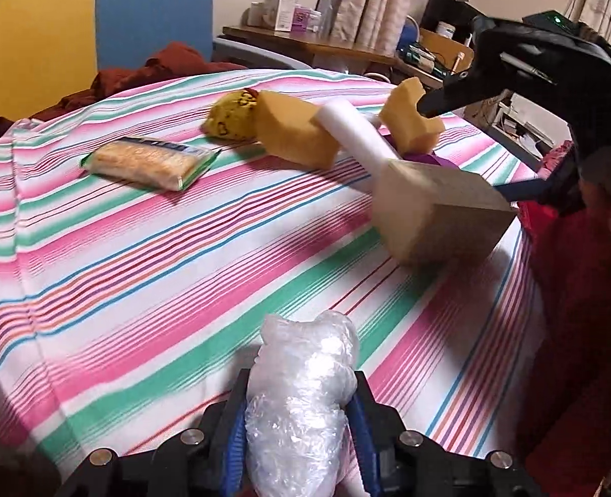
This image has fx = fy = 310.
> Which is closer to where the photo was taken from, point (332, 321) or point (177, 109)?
point (332, 321)
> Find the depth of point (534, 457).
approx. 97 millimetres
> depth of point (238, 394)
approx. 92 millimetres
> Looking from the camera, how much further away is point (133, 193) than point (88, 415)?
approx. 111 millimetres
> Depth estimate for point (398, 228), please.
approx. 197 millimetres
